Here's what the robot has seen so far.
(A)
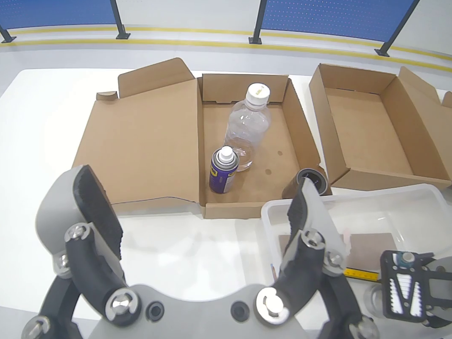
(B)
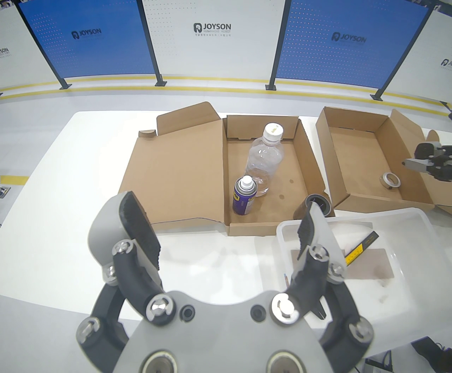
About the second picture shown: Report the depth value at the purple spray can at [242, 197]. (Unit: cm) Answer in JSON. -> {"estimate_cm": 32.5}
